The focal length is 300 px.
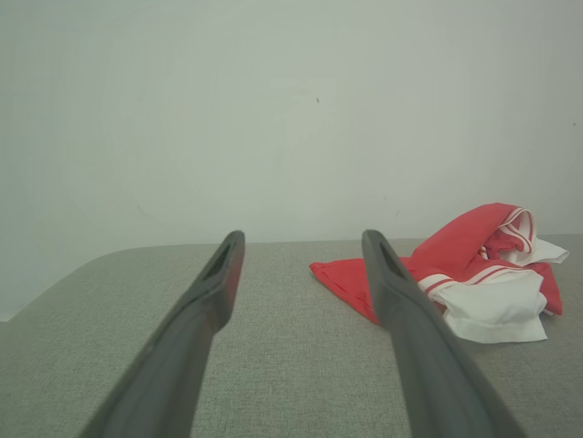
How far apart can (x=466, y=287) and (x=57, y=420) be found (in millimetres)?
385

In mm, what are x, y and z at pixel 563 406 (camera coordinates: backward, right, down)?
(-218, 226, 156)

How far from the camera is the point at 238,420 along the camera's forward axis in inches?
8.84

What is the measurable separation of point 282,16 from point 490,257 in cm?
55.4

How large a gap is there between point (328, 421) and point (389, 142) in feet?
1.821

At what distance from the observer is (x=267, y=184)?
661mm

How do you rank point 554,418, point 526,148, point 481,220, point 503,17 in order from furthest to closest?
point 526,148, point 503,17, point 481,220, point 554,418

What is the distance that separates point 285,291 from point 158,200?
0.445 meters

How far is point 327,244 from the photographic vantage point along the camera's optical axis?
0.519 meters

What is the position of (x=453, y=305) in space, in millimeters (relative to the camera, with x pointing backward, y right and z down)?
(-269, 154, 82)

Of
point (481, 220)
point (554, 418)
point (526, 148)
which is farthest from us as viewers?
point (526, 148)

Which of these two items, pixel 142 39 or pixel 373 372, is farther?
pixel 142 39

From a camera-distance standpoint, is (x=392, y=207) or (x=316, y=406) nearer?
(x=316, y=406)

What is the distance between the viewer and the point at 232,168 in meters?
0.653

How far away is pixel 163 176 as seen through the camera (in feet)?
2.163

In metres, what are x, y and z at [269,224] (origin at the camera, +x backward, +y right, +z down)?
(-0.691, -0.050, 0.014)

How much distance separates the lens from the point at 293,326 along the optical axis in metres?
0.311

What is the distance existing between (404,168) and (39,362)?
677 millimetres

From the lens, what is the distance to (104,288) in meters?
0.418

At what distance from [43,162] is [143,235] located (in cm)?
26.4

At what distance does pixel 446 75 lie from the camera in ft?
1.943

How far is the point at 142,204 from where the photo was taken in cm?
67.8

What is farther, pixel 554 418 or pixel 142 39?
pixel 142 39
